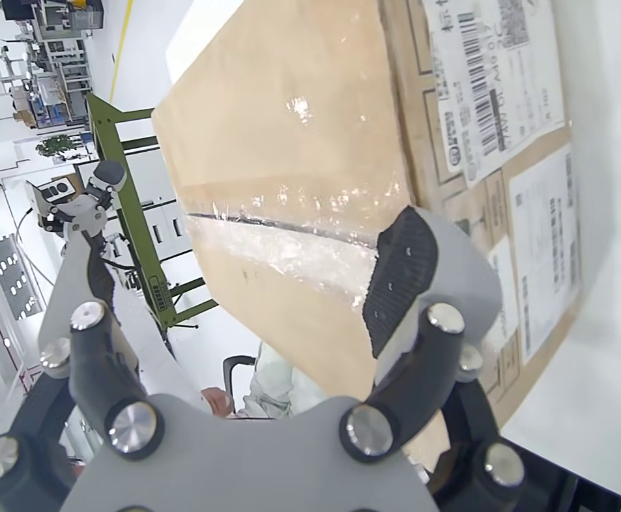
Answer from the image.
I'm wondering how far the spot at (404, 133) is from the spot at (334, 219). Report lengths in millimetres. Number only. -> 53
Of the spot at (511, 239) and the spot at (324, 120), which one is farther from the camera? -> spot at (511, 239)
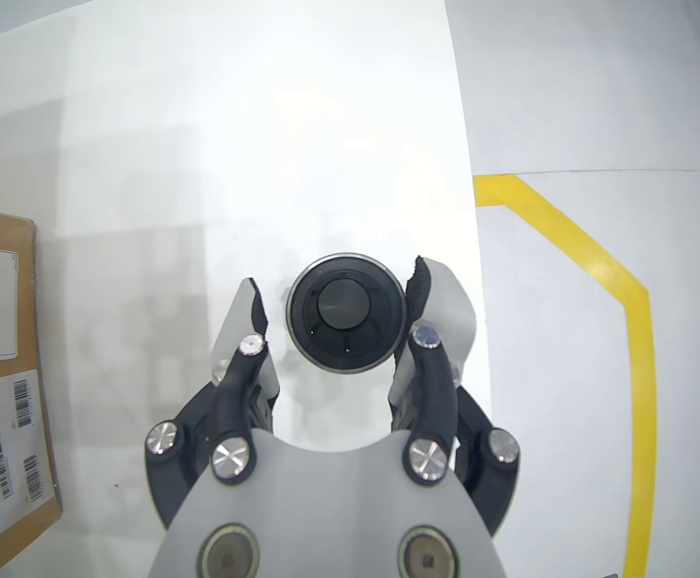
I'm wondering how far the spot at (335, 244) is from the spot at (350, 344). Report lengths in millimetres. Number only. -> 85
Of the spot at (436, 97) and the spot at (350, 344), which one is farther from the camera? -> spot at (436, 97)
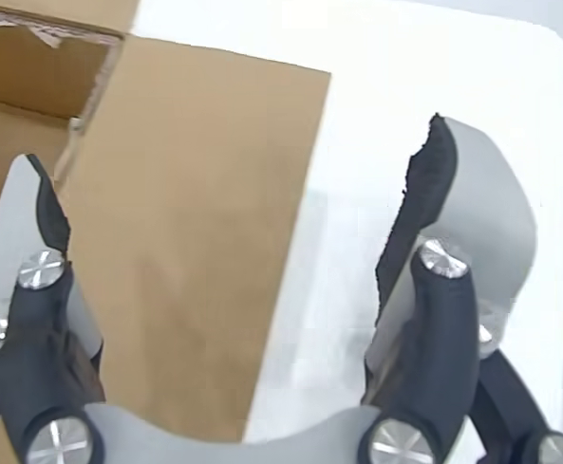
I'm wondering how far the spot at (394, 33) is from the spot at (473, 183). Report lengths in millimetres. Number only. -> 384
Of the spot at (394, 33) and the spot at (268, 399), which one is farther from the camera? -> spot at (394, 33)
